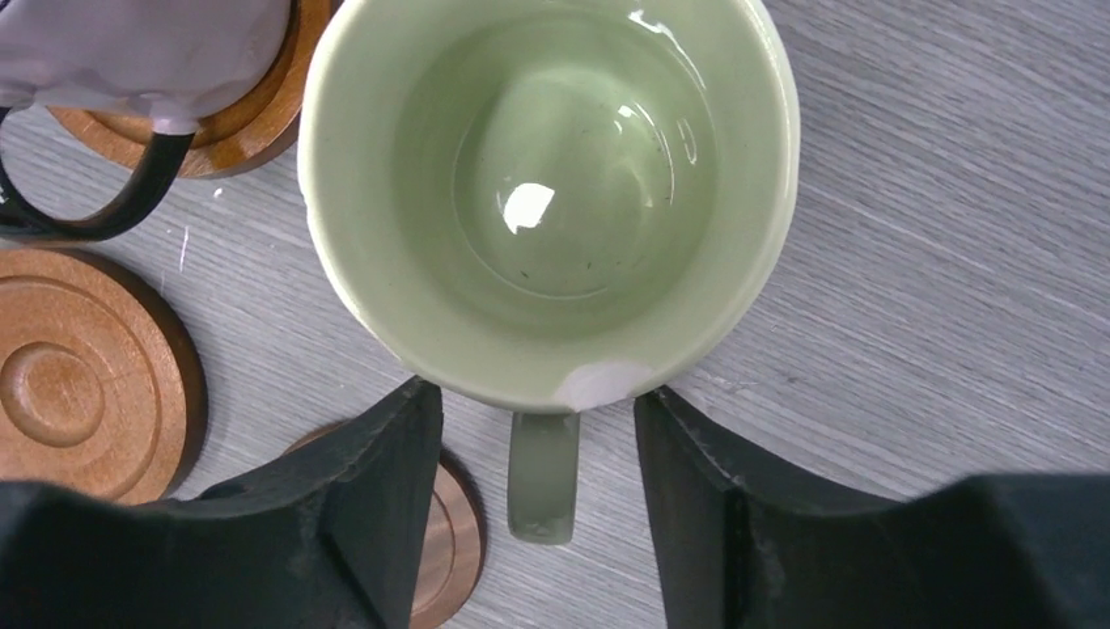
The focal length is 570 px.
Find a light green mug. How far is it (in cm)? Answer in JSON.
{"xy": [550, 197], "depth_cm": 14.9}
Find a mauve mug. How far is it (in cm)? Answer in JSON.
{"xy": [144, 53], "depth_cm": 13.2}
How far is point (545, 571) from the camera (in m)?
0.217
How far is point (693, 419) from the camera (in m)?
0.111
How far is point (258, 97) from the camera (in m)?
0.181
